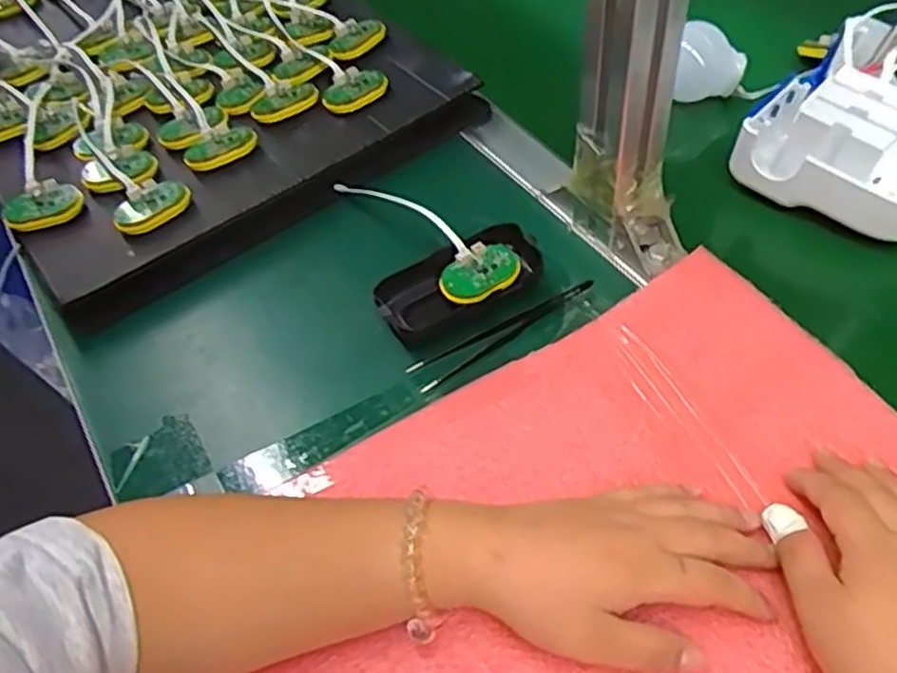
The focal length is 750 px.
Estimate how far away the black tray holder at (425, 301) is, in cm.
49.1
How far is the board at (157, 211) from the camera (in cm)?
53.4
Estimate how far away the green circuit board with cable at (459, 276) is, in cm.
52.5
